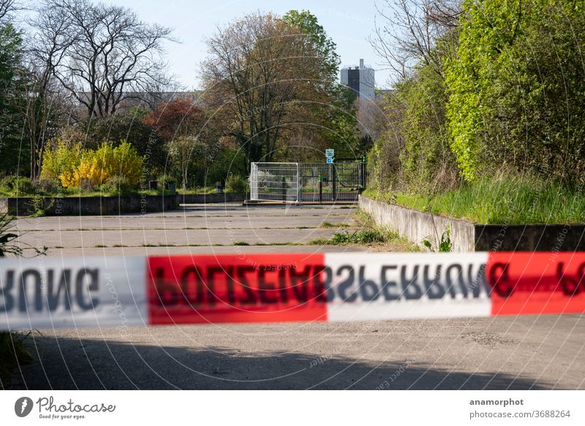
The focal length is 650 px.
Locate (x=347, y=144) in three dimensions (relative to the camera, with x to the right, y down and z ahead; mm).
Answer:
(3626, -4515, 42812)

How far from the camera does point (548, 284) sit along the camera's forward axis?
702 centimetres

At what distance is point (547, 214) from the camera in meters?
8.98

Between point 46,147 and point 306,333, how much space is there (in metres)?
28.1

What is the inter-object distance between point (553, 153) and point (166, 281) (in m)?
7.58

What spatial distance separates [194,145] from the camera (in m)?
37.5

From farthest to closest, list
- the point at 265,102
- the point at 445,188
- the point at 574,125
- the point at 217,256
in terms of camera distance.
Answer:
the point at 265,102 → the point at 445,188 → the point at 574,125 → the point at 217,256

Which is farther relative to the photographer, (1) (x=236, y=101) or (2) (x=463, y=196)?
(1) (x=236, y=101)

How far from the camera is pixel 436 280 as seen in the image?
644cm

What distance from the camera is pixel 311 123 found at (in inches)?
1479

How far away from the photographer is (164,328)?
633 centimetres

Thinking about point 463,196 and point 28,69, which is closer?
point 463,196

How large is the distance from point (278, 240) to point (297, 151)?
1213 inches

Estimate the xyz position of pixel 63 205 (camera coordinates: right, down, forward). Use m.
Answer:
(-9.03, -0.29, 25.67)

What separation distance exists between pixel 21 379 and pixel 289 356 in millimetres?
2064

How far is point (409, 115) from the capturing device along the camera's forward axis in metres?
18.8

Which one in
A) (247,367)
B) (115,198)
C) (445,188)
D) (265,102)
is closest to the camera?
(247,367)

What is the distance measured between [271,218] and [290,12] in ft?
27.0

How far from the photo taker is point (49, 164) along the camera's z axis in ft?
95.6

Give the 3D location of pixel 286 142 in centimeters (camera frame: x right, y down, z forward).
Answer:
(-43, -490, 4550)

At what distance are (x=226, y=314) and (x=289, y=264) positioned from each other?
108 centimetres

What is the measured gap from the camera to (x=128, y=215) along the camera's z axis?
1009 inches

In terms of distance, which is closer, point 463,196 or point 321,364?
point 321,364
